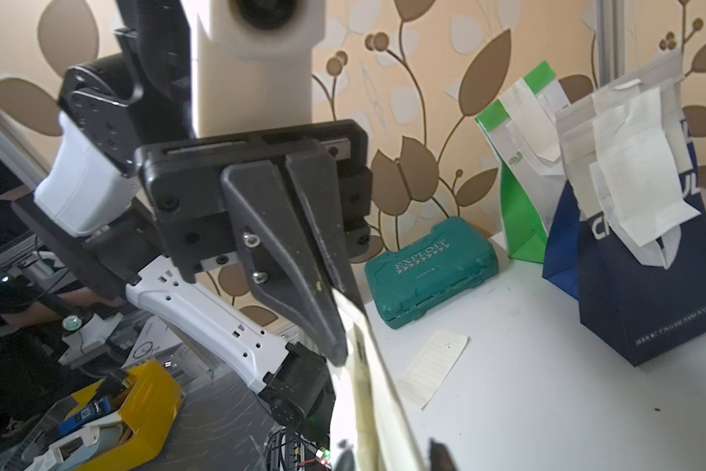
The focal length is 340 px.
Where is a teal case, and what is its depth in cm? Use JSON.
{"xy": [414, 277], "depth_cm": 65.4}
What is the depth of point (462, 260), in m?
0.631
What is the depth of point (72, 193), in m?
0.324
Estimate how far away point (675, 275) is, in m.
0.376
